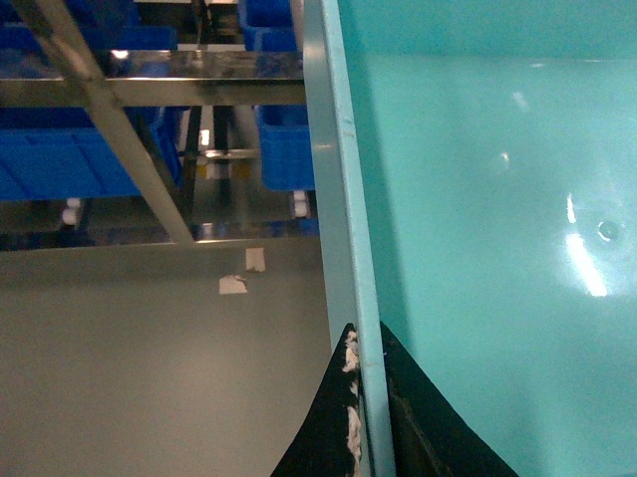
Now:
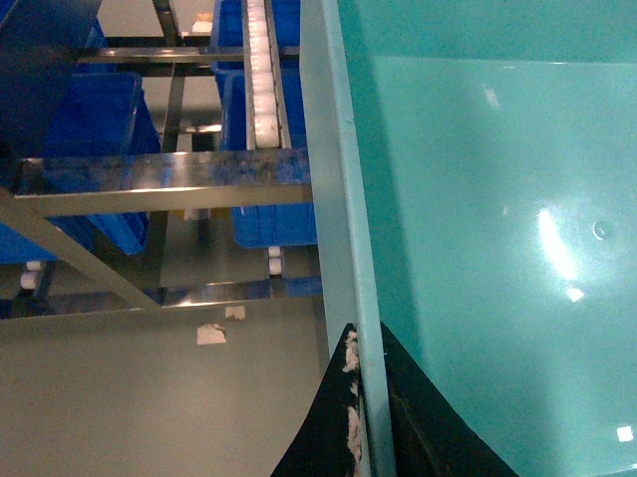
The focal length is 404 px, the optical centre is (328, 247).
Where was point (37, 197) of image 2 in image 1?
[123, 81]
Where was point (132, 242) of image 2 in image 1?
hidden
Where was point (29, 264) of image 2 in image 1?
[69, 201]
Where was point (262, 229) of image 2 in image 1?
[289, 172]
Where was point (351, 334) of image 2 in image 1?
on the gripper
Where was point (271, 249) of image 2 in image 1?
[296, 193]
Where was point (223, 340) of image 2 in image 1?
[244, 289]
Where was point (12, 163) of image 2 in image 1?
[103, 51]
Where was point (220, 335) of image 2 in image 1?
[242, 284]
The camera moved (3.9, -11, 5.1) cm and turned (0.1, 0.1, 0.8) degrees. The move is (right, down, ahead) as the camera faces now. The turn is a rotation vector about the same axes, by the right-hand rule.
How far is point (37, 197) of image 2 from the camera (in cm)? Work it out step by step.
In image 1: (123, 81)
Lens distortion: small
Corrected for the turn = (123, 81) rotated by (-0.1, -0.1, -0.8) degrees = (120, 85)
Disparity in y = 85 - 197 = -112 px
Pixels from centre = 85 - 247 = -162 px
Depth = (focal length * move down - pixels from centre * move ahead) / disparity = (404 * (-11) - (-162) * 5.1) / (-112) = (-4444 - (-826.2)) / (-112) = -3617.8 / (-112) = 32.3 cm
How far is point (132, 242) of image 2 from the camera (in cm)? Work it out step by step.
In image 1: hidden, so can't triangulate
Depth ≈ 70.4 cm
